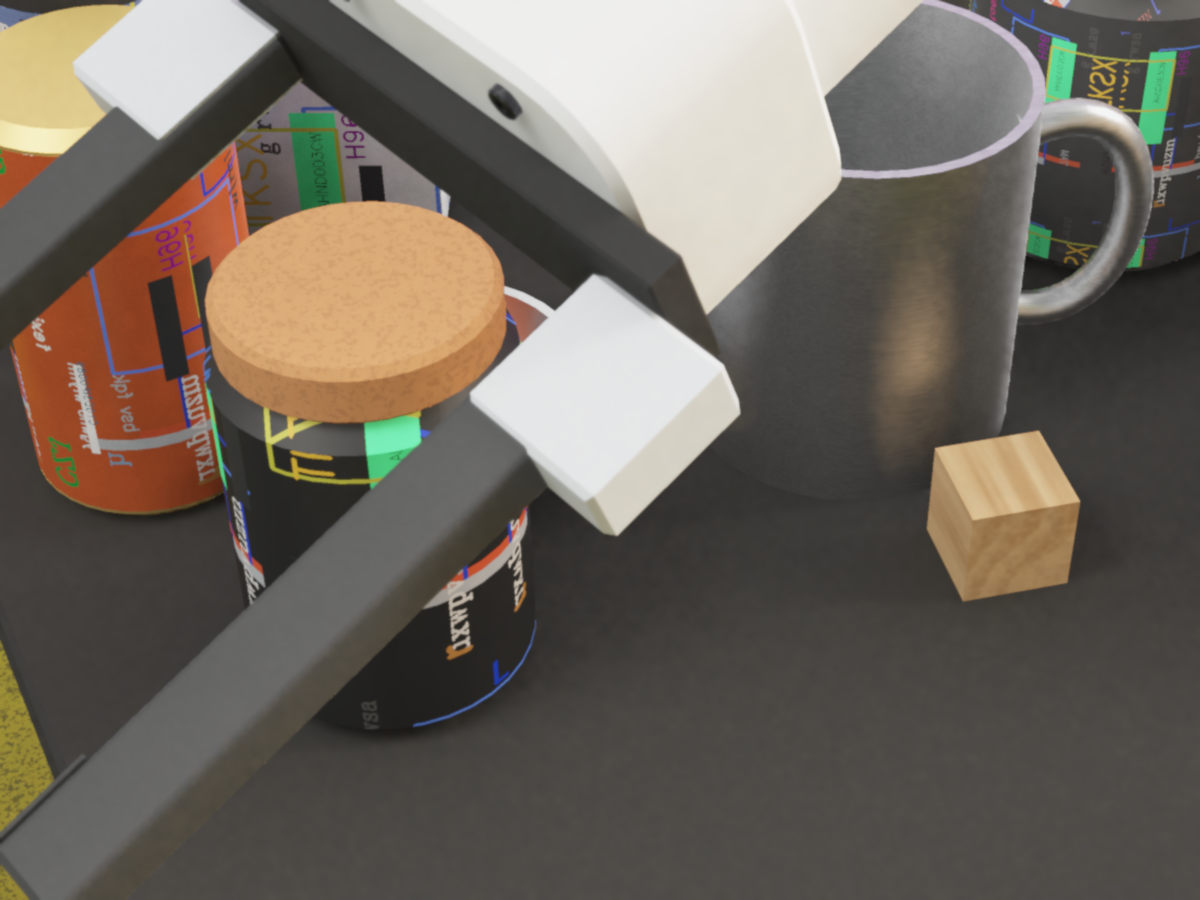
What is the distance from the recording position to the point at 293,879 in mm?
505

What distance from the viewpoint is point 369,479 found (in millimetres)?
480

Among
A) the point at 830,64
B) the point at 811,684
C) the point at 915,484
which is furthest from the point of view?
the point at 915,484

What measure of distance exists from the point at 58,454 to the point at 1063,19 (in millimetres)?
299

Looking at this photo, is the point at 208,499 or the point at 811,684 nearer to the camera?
the point at 811,684

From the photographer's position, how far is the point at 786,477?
59.9 centimetres

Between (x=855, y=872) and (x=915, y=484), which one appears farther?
(x=915, y=484)

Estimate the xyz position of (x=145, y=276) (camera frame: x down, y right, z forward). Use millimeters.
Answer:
(-43, -111, 546)

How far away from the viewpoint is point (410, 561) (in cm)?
26.4

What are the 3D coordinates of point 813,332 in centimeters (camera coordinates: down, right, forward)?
(-3.0, 5.4, 56.4)

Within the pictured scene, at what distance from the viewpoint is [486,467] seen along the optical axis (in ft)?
0.878

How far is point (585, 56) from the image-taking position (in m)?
0.266

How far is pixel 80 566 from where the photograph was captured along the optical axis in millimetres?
585

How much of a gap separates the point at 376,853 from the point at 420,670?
0.142ft

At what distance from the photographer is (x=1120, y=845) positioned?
19.99 inches

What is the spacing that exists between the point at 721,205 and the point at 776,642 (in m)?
0.287

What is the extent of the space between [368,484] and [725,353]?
5.50 inches

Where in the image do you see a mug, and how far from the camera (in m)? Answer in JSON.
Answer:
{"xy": [913, 265], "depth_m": 0.549}
